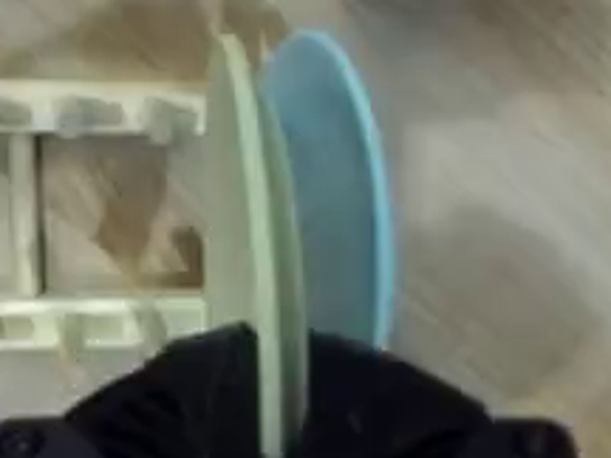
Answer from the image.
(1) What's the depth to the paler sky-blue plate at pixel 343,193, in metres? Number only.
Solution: 0.237
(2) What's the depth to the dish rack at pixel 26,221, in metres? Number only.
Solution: 0.321
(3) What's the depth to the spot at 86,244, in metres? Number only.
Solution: 0.333
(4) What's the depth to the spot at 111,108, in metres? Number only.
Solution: 0.312
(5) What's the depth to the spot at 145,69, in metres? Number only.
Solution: 0.329
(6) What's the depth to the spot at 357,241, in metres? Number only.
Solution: 0.232
